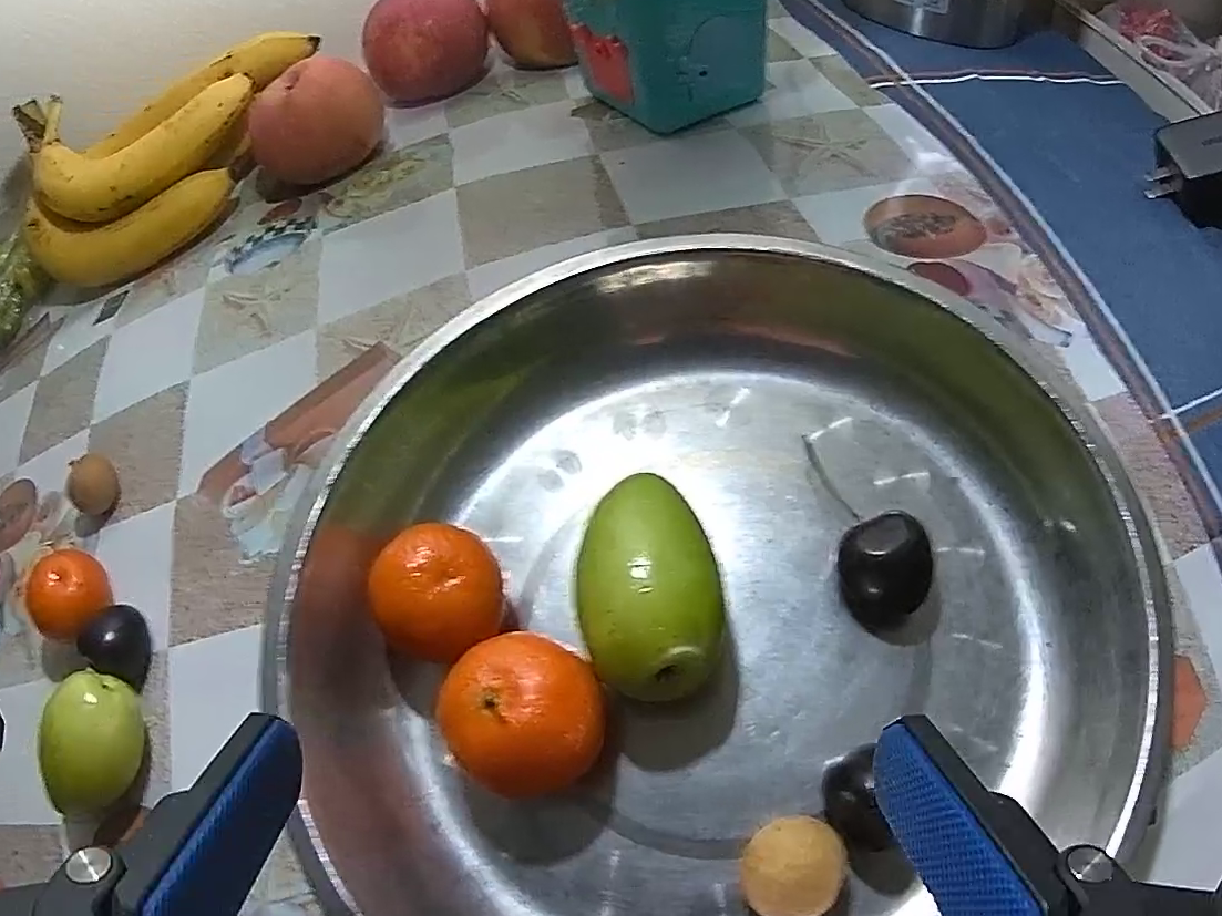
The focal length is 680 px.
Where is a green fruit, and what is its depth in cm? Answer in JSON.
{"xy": [648, 587], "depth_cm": 15.1}
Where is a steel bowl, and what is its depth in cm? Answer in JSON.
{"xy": [808, 317], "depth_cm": 19.5}
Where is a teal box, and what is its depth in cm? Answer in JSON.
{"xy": [676, 41], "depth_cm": 22.8}
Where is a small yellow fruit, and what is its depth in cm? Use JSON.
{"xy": [792, 870], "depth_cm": 13.0}
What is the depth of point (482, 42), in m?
0.310
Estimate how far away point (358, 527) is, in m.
0.186
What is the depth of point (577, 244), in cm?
24.5
